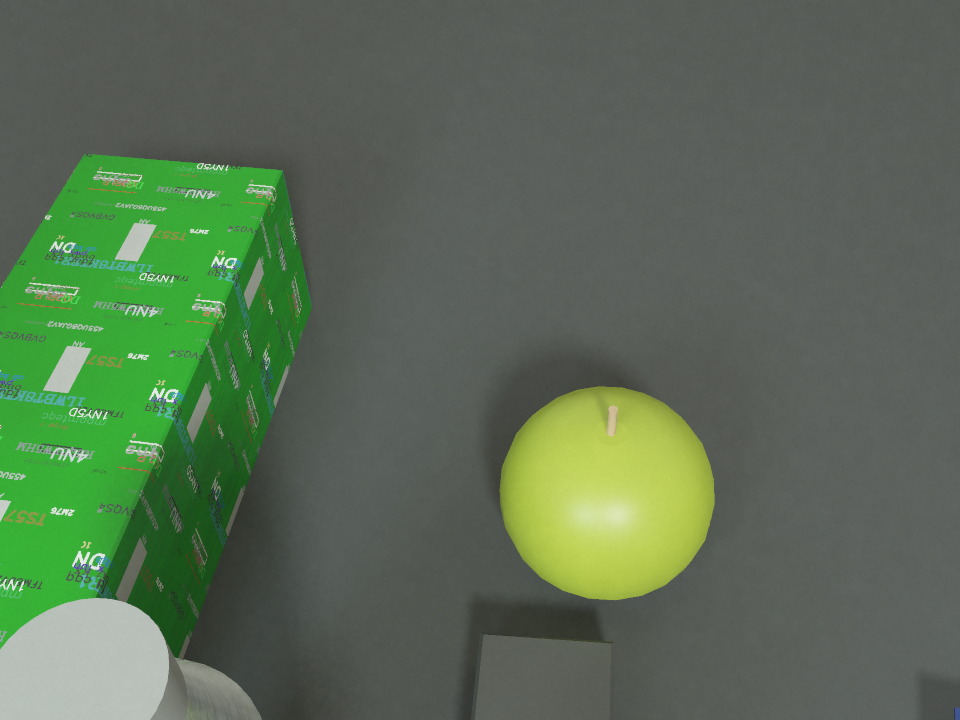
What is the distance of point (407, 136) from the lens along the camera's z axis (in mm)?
484

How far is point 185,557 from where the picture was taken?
0.319m

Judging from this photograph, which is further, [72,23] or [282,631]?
[72,23]

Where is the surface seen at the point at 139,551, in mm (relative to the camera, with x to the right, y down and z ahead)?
(-88, 49, 288)

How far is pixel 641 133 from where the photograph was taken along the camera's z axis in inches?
18.89

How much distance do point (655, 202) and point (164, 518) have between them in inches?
9.45

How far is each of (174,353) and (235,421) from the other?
0.040 meters

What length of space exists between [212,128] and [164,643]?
349mm

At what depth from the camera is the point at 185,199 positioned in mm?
359

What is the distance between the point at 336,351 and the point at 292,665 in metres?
0.121

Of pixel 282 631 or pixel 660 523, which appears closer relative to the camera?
pixel 660 523

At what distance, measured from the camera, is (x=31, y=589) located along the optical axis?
267mm

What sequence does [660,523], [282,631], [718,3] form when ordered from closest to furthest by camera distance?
[660,523] < [282,631] < [718,3]

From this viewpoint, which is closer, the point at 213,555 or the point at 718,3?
the point at 213,555

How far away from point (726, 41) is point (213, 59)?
0.241 meters

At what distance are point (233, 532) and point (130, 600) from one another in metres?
0.070

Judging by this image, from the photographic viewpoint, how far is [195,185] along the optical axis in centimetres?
36.4

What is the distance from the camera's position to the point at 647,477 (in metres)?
0.298

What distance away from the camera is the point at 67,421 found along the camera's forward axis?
0.301m

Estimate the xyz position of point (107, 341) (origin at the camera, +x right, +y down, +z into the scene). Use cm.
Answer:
(-10.6, -0.5, 31.9)

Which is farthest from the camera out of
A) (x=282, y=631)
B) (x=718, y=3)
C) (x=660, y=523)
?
(x=718, y=3)

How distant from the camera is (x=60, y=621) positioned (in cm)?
18.7

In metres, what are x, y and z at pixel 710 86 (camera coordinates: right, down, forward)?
(0.103, -0.122, 0.500)
